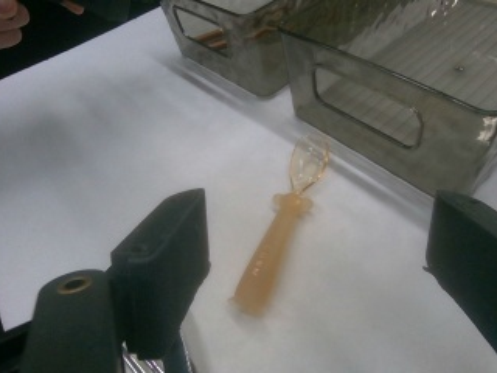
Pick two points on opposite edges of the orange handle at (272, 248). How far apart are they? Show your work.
Actual size: about 7.8 cm
Edges: (244, 311), (296, 195)
Size in the image = sqrt((296 - 244)^2 + (311 - 195)^2) = 127 px
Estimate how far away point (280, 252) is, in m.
0.199
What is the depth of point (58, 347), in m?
0.048
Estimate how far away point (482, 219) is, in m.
0.079
